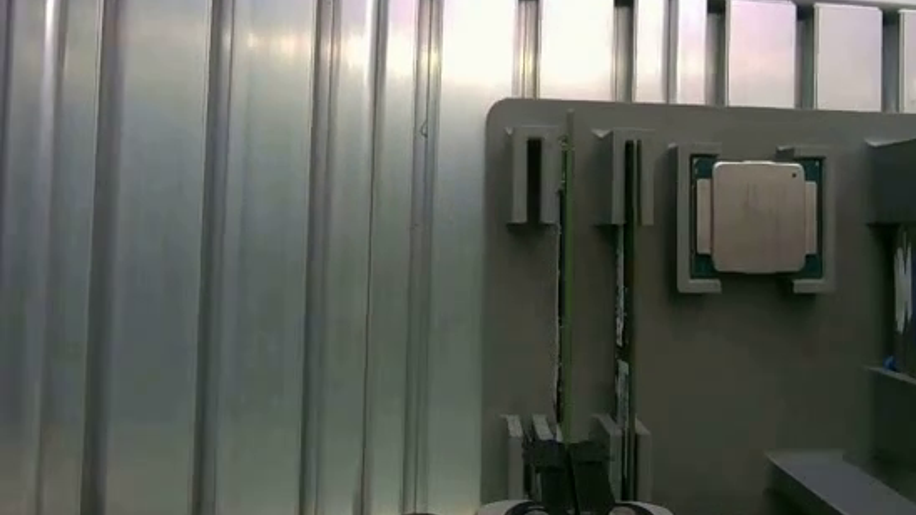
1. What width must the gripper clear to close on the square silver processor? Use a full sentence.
The physical width of the square silver processor comes out to 1.5 in.
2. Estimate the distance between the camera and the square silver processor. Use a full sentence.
The camera's distance to the square silver processor comes out to 10.0 in.
